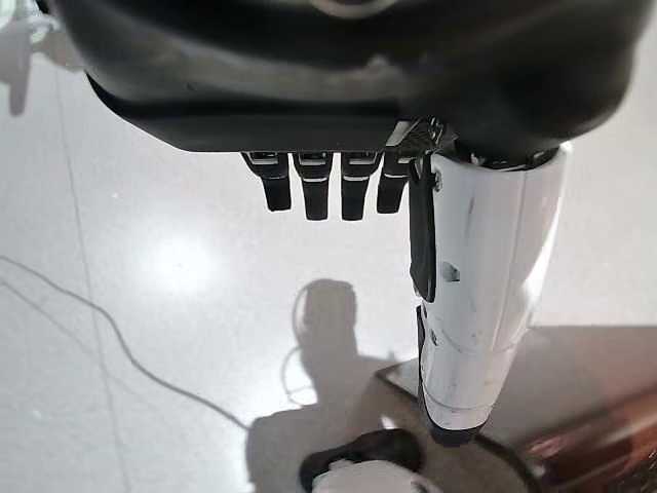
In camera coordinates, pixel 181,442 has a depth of 481 mm.
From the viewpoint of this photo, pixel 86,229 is 578 mm away.
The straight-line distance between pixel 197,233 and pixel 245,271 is 112 mm.
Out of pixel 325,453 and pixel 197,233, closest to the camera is pixel 325,453.
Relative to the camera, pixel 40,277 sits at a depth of 550 mm.
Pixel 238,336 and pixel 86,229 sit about 330 mm from each other.
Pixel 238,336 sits 530 mm from the camera.
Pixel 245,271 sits 563 mm from the camera.
